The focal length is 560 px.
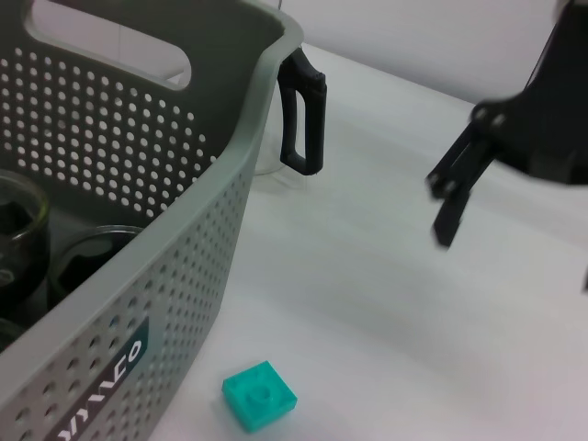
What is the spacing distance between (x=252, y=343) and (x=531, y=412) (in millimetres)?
188

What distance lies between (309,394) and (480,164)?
167 millimetres

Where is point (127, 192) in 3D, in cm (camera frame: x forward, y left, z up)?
(38.5, 11.0, 2.2)

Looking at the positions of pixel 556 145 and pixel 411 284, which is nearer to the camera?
pixel 556 145

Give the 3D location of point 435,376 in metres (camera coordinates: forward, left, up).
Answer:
(0.376, -0.099, -0.102)

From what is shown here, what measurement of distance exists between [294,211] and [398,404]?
20.1cm

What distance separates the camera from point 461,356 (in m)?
0.40

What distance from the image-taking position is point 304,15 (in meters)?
0.87

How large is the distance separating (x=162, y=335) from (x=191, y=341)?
0.208ft

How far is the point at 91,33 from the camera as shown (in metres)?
0.52

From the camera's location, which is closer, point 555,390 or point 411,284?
point 555,390

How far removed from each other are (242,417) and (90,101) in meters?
0.22

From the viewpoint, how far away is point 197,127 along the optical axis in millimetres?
340

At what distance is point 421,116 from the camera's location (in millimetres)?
744

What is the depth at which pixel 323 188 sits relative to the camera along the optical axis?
53.9cm

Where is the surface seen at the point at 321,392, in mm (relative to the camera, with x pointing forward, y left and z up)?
(343, -20, -103)

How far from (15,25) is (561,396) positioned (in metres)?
0.43

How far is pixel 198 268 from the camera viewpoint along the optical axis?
25.6cm

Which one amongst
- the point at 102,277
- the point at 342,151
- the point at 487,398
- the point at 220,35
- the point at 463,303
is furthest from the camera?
the point at 342,151

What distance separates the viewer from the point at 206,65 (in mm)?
320

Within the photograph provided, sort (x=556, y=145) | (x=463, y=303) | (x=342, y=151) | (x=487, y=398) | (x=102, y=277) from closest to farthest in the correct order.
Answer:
(x=102, y=277)
(x=556, y=145)
(x=487, y=398)
(x=463, y=303)
(x=342, y=151)

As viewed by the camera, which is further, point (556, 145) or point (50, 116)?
point (50, 116)

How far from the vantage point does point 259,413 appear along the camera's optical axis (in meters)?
0.31
